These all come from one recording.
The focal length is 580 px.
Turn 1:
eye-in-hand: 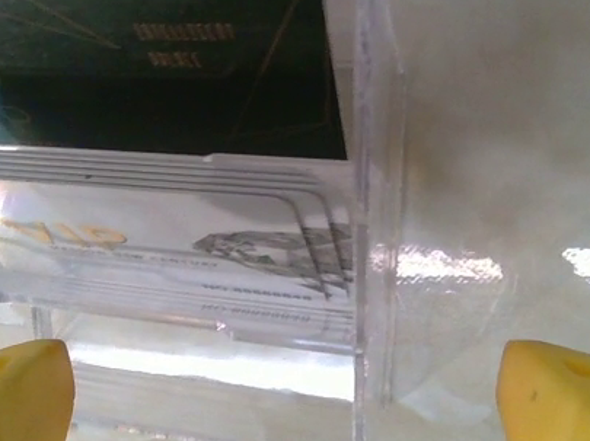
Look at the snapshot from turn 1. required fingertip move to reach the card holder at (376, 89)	0.022 metres right, then 0.027 metres up, then 0.059 metres forward.
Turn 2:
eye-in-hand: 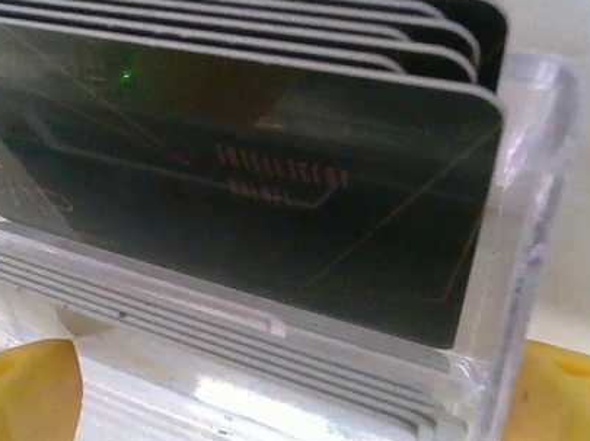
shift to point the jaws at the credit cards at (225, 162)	0.007 metres left, then 0.045 metres up.
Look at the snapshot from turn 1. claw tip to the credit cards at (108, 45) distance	0.058 metres.
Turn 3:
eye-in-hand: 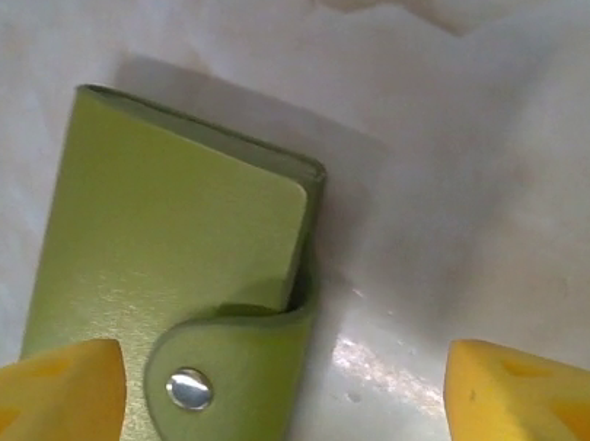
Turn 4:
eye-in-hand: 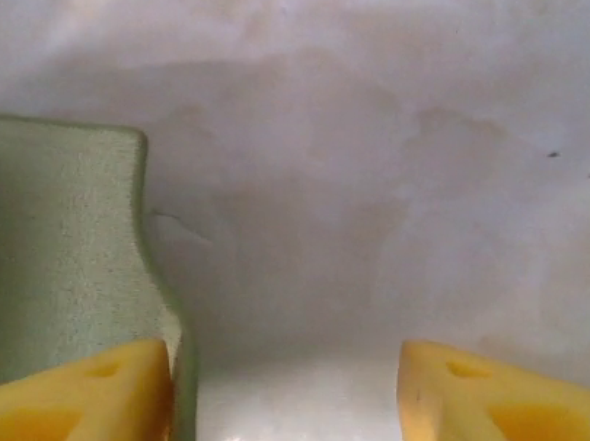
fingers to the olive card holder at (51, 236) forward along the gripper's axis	0.052 metres.
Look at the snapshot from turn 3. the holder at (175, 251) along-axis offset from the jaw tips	0.040 metres.
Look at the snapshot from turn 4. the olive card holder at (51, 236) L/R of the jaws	Left.
